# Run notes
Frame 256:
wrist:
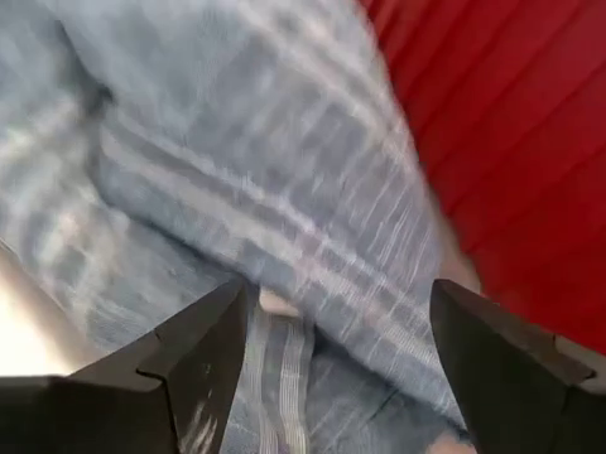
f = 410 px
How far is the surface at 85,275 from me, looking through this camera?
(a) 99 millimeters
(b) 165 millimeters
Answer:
b
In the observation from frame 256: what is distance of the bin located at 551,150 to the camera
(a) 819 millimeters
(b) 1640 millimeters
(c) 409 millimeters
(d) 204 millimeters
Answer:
d
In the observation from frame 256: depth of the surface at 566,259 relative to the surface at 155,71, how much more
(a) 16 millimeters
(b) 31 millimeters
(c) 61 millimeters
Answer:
b
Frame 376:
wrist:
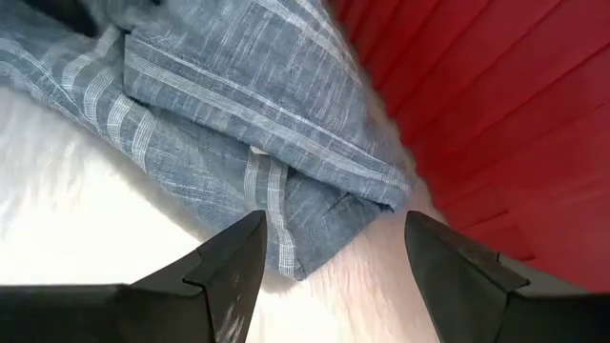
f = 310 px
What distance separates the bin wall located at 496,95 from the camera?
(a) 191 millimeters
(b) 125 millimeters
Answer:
a
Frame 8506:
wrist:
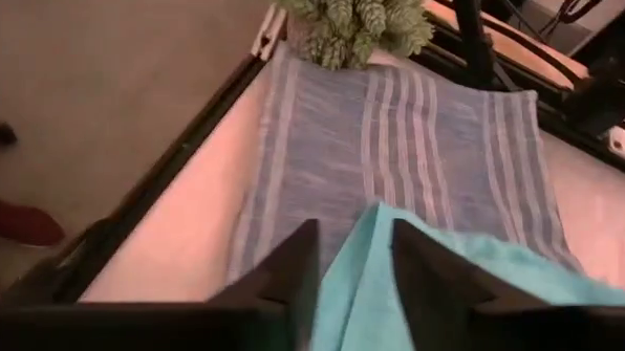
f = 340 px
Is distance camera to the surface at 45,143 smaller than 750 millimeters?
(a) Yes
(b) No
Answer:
b
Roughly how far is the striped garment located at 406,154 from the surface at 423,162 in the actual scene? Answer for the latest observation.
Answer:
16 millimeters
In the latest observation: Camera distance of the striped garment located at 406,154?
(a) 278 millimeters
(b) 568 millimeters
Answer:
a
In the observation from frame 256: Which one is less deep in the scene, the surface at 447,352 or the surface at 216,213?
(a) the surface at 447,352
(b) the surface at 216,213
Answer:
a
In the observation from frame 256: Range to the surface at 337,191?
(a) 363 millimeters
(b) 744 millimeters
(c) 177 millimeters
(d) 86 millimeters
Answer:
c
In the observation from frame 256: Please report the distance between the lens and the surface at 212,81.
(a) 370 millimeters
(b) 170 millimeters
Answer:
b
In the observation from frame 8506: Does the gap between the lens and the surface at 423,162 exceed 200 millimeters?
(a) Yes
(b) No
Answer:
a
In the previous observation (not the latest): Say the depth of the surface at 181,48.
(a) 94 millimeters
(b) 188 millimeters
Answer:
b
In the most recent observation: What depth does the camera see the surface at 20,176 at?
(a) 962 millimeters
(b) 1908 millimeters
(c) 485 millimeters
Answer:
a
